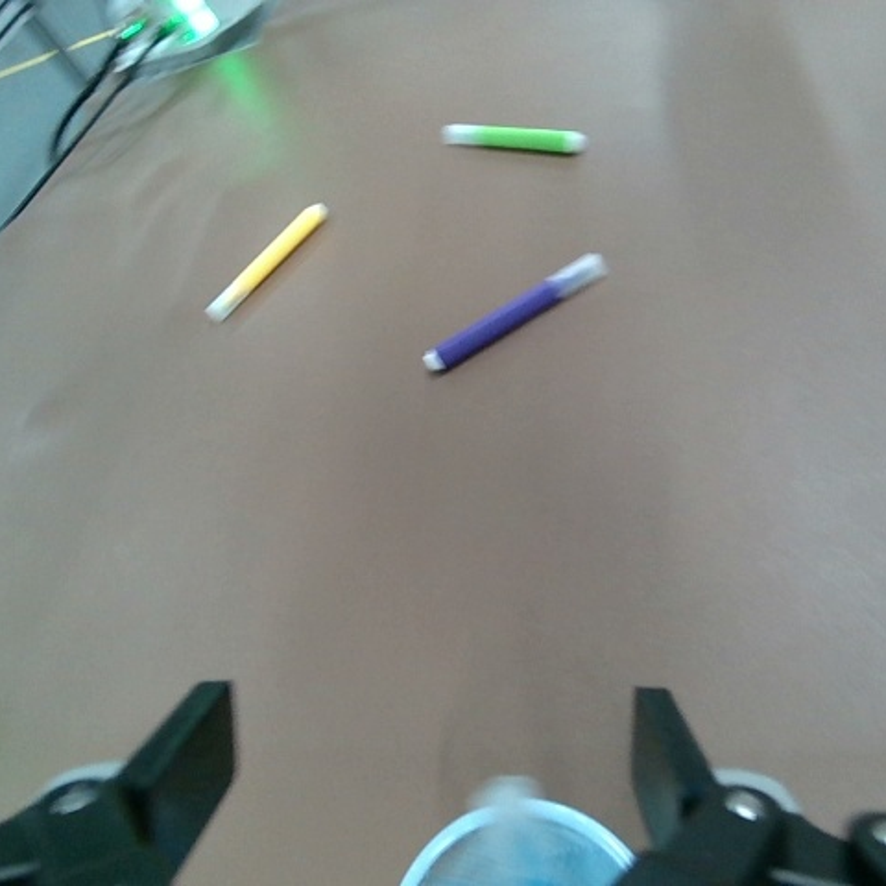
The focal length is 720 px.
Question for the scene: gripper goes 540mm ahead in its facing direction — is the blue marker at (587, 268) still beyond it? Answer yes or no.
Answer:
no
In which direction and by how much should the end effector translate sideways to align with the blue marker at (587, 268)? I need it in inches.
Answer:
right 3
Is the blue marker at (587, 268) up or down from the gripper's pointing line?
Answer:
up
